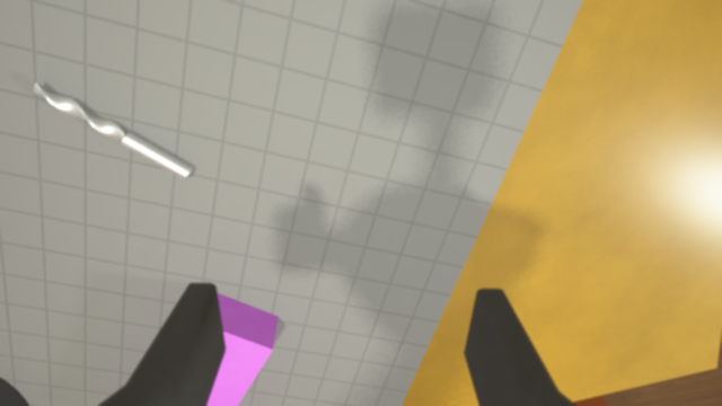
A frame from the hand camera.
camera range to point (446, 51) (metres)	0.186
nearest to cam (point (267, 128)|point (328, 352))	point (267, 128)
point (575, 132) depth from viewpoint (metres)	0.208
point (300, 262) camera distance (metres)	0.230
point (45, 158) depth estimate (metres)	0.198
